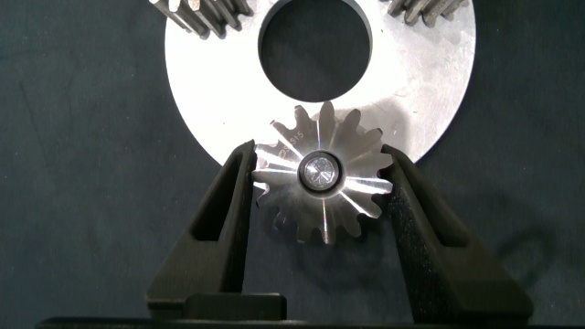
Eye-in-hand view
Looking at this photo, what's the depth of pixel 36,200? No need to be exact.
Approx. 6 inches.
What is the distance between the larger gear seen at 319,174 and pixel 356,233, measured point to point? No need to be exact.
Approx. 1 inch.
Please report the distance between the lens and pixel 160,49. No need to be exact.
Approx. 6 inches.
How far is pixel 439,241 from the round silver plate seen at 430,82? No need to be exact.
Approx. 3 inches.
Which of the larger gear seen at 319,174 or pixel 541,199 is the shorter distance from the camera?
The larger gear seen at 319,174.
